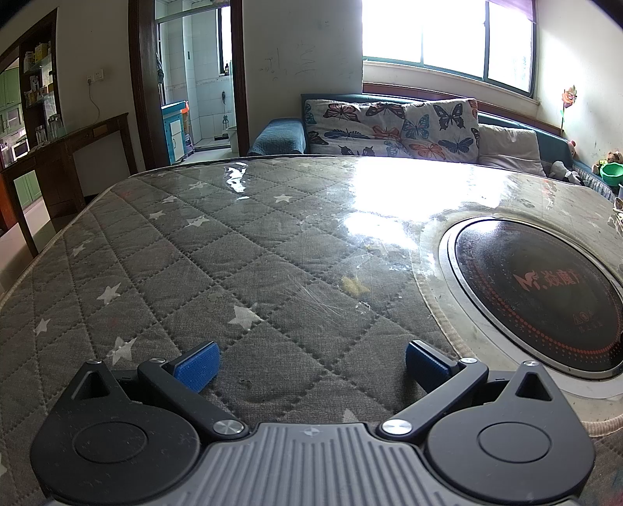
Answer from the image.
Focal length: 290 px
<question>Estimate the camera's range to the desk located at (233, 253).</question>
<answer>Roughly 26 cm.</answer>
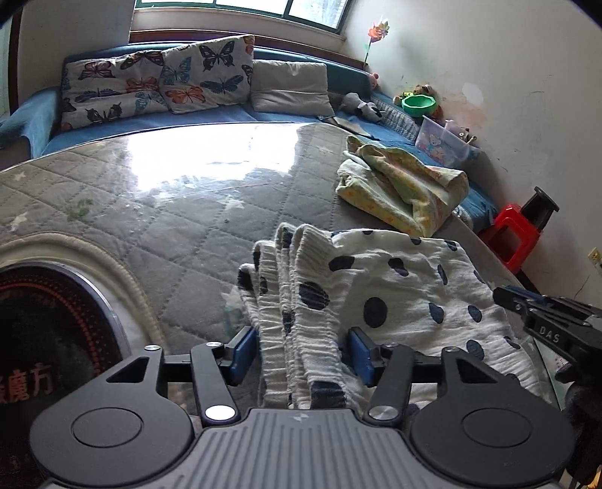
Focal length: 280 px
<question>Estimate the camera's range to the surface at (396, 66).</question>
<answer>Roughly 209 cm.</answer>
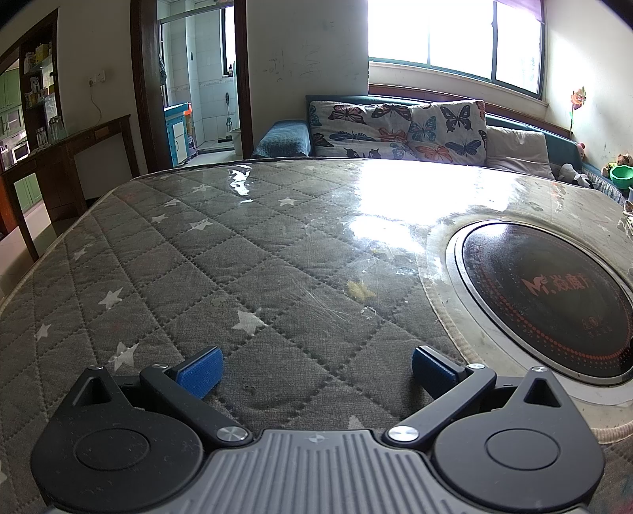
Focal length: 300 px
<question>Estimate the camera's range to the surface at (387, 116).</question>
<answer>Roughly 157 cm.</answer>
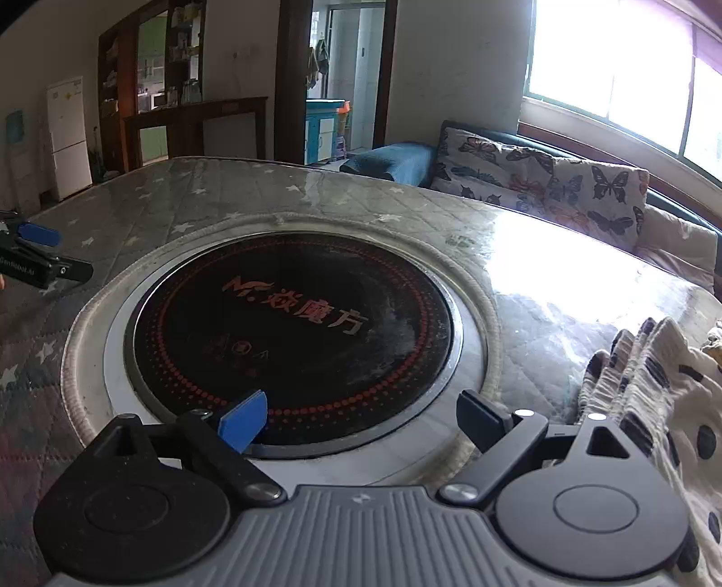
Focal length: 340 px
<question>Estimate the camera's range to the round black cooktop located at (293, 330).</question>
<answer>Roughly 21 cm.</answer>
